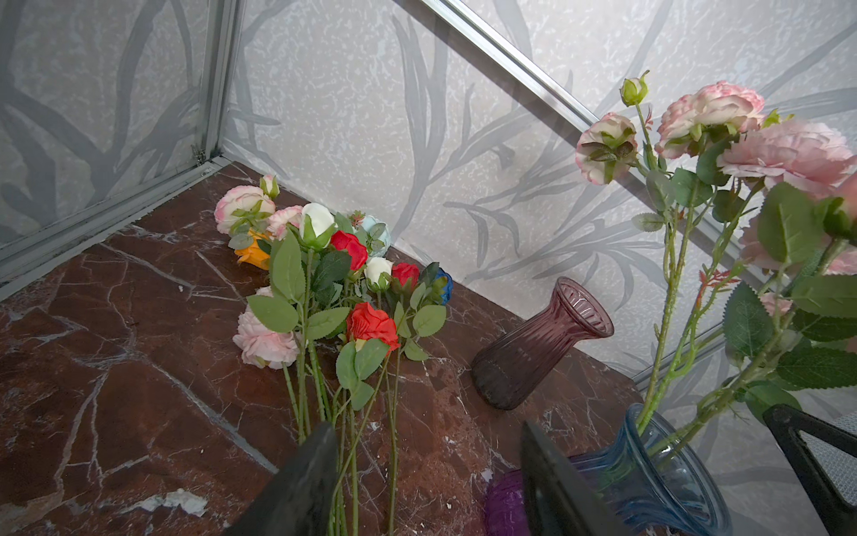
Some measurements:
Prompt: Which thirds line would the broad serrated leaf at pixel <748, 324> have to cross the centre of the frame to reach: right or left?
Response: left

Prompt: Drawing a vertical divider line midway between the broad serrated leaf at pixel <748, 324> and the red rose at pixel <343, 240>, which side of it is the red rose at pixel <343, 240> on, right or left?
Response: left

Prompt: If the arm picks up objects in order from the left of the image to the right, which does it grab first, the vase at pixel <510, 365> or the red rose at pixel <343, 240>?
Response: the red rose

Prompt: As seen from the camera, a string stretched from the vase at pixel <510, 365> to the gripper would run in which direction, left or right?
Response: left

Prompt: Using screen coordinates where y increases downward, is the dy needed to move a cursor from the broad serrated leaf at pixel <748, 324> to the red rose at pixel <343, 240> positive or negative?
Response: negative

